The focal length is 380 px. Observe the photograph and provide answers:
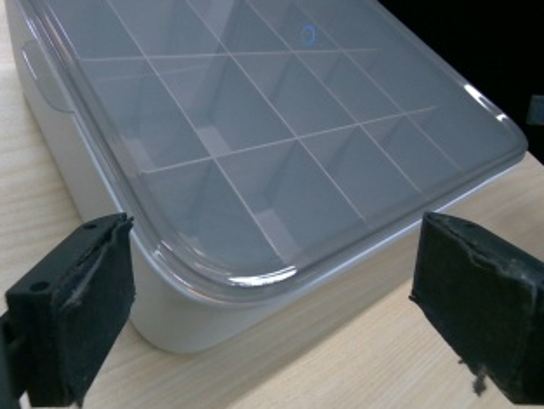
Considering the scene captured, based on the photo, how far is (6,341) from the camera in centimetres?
6.0

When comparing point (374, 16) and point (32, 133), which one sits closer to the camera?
point (32, 133)

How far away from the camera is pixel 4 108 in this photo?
0.219 metres

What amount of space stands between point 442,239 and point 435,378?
0.196m

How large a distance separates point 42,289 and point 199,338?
10.9cm

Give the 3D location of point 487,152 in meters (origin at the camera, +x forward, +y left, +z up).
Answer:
(0.271, -0.148, 0.036)

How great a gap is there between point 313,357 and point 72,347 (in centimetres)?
17.1

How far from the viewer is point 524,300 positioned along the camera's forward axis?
67 millimetres

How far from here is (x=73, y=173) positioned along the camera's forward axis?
0.183 m

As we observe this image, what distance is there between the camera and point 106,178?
0.135m

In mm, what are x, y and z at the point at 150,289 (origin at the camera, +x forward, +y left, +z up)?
(137, 45, -32)

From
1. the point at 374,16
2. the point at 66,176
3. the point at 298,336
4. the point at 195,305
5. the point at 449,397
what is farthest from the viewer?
the point at 374,16

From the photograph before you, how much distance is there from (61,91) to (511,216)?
43.5 cm

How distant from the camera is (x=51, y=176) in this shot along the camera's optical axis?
0.679ft

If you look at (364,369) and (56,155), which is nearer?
(56,155)

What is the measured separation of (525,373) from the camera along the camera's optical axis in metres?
0.069

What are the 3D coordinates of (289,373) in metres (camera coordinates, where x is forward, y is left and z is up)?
(0.201, -0.009, -0.090)

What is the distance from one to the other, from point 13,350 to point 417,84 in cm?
31.0

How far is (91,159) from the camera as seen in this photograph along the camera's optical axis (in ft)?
0.472

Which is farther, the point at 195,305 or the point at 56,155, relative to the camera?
the point at 56,155

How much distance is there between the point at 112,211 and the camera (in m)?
0.149

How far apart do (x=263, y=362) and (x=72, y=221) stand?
127mm

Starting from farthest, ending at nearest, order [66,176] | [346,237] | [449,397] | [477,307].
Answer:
[449,397]
[66,176]
[346,237]
[477,307]
